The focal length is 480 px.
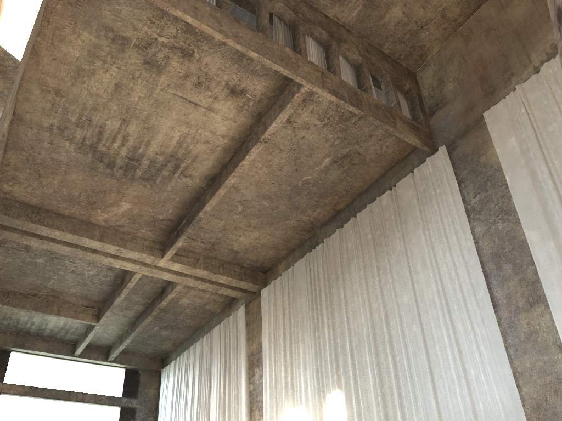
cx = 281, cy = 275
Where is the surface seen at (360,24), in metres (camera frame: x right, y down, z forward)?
(1.83, -5.76, 11.07)

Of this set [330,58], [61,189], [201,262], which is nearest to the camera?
[330,58]

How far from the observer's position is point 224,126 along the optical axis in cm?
1068

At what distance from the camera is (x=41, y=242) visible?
13283 millimetres

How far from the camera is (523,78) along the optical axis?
9380 mm

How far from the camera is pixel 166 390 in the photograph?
69.1 feet

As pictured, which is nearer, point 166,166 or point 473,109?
point 473,109

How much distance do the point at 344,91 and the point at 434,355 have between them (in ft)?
18.1

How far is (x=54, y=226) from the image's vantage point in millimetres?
12851

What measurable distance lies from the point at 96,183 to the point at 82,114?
2.22m

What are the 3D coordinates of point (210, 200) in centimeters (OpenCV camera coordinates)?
(-176, -188, 1202)

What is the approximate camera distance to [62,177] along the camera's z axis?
39.0 ft

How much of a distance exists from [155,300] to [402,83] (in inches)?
430

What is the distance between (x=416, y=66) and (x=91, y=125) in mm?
7933

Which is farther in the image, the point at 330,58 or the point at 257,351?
the point at 257,351

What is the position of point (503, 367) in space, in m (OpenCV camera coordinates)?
(3.71, 1.54, 8.07)

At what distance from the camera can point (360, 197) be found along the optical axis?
507 inches

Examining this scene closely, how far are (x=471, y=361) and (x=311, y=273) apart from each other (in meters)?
5.86

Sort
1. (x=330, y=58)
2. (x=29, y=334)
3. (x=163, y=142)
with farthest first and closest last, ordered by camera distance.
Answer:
(x=29, y=334)
(x=163, y=142)
(x=330, y=58)

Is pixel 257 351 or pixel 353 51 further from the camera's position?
pixel 257 351

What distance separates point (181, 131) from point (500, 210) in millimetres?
6854

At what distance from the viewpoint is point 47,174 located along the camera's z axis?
11.8 m

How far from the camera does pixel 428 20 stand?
11.0m
